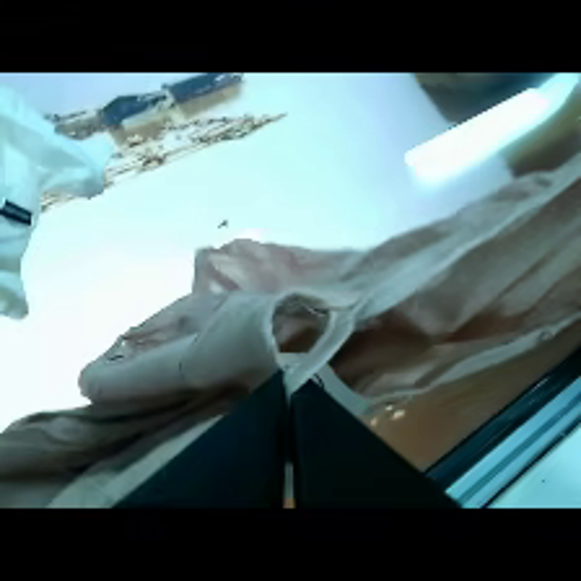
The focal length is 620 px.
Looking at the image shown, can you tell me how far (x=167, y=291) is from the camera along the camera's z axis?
0.658 m

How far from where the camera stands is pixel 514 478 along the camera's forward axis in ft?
2.188

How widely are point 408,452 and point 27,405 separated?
385 mm

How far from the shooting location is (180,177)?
71.0 centimetres

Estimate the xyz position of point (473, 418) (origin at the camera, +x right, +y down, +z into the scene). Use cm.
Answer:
(22.2, 13.0, 68.3)

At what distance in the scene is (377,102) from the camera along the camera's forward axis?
0.816 metres

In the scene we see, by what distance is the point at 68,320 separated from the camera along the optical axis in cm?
62.5

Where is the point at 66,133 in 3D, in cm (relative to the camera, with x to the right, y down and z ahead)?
(-23.0, -18.8, 69.9)

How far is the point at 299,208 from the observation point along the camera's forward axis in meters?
0.731

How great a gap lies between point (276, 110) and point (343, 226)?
174 mm

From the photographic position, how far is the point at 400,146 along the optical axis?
797 millimetres

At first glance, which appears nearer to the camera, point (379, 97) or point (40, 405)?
point (40, 405)

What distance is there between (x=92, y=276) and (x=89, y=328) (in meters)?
0.056

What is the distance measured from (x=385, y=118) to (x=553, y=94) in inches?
10.82

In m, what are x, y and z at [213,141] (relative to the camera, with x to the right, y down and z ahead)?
(-0.068, -0.189, 0.739)

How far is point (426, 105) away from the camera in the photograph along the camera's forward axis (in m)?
0.833

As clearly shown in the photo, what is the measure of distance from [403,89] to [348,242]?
10.04 inches

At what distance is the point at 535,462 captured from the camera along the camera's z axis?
26.72 inches

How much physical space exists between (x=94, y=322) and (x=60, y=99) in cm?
27.3

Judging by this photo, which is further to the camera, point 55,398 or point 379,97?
point 379,97
